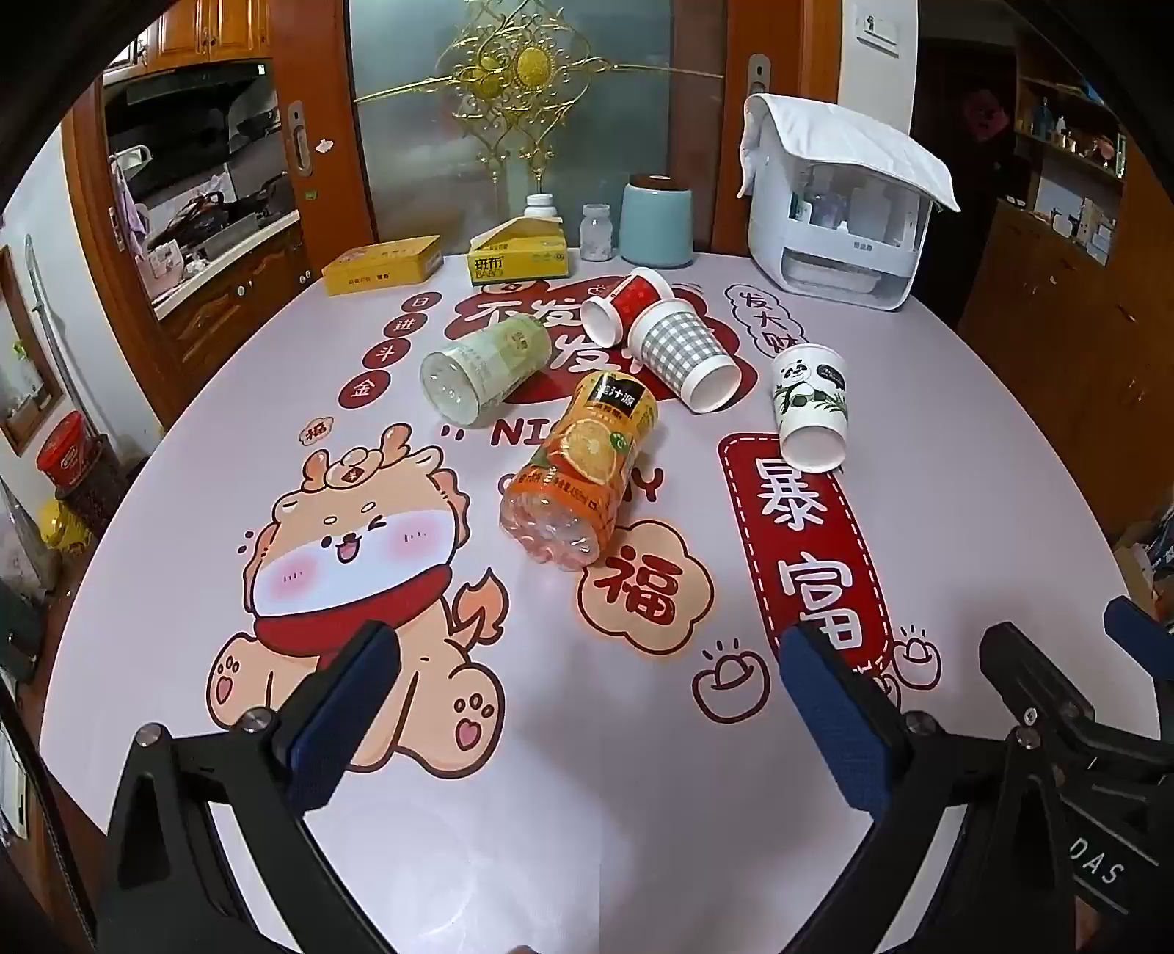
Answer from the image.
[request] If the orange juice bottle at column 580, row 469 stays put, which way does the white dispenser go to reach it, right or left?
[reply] left
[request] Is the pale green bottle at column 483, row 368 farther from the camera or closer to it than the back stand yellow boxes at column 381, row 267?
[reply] closer
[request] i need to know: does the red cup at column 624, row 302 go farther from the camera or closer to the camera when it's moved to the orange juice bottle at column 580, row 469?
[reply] closer
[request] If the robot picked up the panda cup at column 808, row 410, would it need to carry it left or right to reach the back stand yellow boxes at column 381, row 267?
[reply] left
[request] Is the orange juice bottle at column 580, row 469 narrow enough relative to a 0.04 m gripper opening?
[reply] No.
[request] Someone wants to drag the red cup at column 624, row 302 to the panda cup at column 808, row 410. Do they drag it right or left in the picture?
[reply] right
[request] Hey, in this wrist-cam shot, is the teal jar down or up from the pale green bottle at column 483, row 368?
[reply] up
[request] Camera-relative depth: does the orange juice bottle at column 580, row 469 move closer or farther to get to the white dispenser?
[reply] farther
